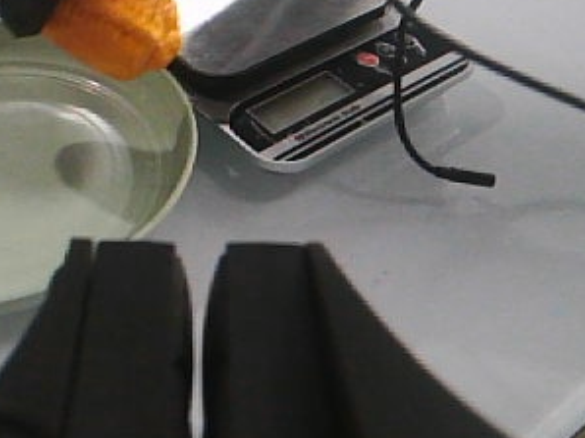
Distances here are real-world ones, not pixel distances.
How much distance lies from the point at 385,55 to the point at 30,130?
18.8cm

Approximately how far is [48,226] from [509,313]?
20.1 centimetres

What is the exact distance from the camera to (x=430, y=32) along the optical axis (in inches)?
20.57

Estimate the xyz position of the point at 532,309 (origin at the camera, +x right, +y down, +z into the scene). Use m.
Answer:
(0.099, 0.036, 0.424)

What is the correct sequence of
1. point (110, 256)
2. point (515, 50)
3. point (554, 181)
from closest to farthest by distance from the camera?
1. point (110, 256)
2. point (554, 181)
3. point (515, 50)

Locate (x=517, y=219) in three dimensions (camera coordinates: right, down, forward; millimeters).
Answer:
(103, -1, 461)

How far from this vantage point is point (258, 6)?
506mm

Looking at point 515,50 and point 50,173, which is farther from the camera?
point 515,50

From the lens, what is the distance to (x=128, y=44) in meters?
0.38

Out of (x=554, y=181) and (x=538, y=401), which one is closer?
(x=538, y=401)

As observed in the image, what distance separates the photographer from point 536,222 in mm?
460

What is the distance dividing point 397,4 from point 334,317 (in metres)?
0.44

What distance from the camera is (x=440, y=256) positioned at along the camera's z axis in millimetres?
441

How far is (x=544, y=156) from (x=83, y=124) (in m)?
0.23

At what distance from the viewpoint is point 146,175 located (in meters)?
0.45

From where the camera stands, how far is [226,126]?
0.46 m

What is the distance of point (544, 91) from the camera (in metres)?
0.52

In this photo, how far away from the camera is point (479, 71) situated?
1.777ft

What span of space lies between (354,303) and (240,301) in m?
0.01

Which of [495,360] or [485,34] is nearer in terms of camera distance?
[495,360]

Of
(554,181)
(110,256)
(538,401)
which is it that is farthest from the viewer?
(554,181)

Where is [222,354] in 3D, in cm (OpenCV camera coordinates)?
(-0.7, 1.3, 9.6)

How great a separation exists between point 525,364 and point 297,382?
0.33 metres
